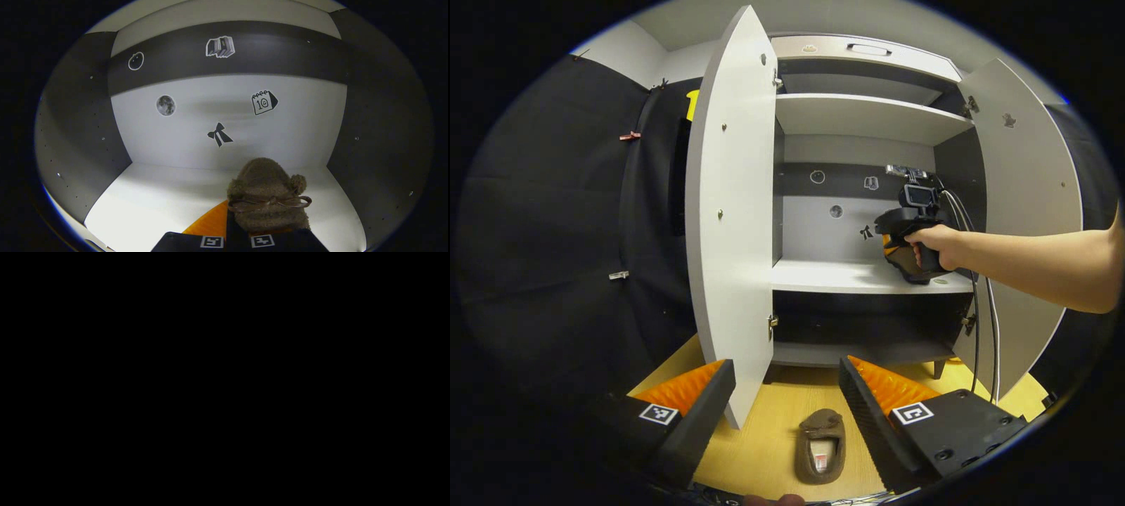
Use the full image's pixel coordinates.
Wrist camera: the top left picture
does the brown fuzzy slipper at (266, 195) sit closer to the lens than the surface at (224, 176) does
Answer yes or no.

Yes.

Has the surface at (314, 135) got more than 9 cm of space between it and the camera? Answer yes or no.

Yes.

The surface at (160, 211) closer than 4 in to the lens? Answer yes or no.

No.

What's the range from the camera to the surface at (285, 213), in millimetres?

78 mm.

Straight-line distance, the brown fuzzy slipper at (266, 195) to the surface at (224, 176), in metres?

0.160 m.

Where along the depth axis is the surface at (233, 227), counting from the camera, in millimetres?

72 mm.

